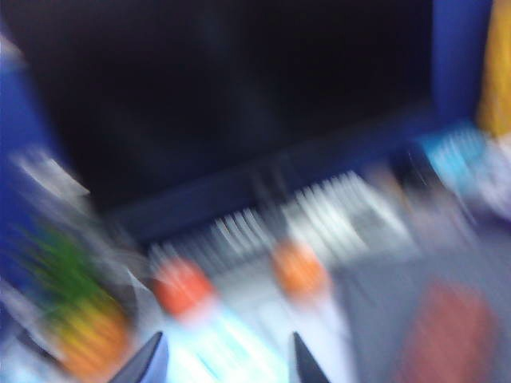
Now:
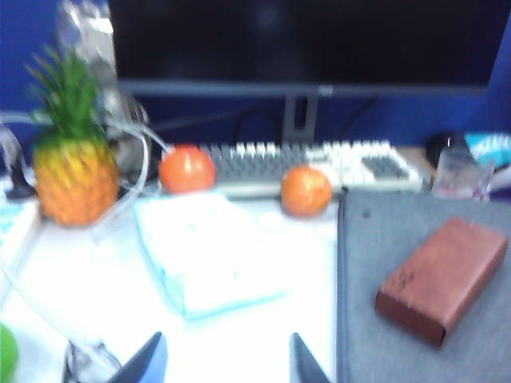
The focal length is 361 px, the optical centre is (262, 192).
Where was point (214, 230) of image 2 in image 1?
[228, 362]
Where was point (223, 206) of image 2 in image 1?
[231, 324]
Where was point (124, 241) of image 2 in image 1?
out of view
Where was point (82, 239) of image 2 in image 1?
out of view
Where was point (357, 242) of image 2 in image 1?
[361, 332]
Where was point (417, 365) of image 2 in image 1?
out of view
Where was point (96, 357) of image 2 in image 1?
out of view
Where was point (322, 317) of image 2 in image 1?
out of view
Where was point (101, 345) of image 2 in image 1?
out of view
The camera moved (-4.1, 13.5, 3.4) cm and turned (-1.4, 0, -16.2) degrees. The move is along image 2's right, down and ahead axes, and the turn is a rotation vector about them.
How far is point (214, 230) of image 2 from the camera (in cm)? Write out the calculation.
In image 1: (228, 362)
Lens distortion: small
Without the rotation = (228, 362) rotated by (1.4, 0, 16.2) degrees = (184, 335)
Parallax in y = 335 - 230 = 105 px
Pixels from centre = 335 - 192 = 143 px
Depth = (focal length · move down - pixels from centre · move ahead) / parallax = (361 · 13.5 - 143 · 3.4) / 105 = (4873.5 - 486.2) / 105 = 4387.3 / 105 = 41.8 cm
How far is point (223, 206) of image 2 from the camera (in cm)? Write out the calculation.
In image 1: (231, 324)
Lens distortion: small
Without the rotation = (231, 324) rotated by (1.4, 0, 16.2) degrees = (197, 300)
Parallax in y = 300 - 206 = 94 px
Pixels from centre = 300 - 192 = 108 px
Depth = (focal length · move down - pixels from centre · move ahead) / parallax = (361 · 13.5 - 108 · 3.4) / 94 = (4873.5 - 367.2) / 94 = 4506.3 / 94 = 47.9 cm
